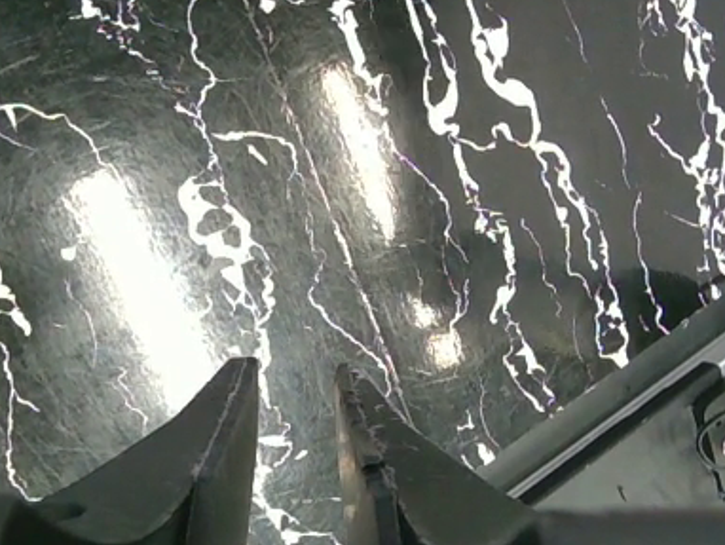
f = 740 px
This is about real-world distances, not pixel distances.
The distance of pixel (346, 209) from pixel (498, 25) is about thirteen centimetres.
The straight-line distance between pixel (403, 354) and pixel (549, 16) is nineteen centimetres.
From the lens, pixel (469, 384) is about thirty-nine centimetres away.
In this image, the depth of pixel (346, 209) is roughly thirty-five centimetres.
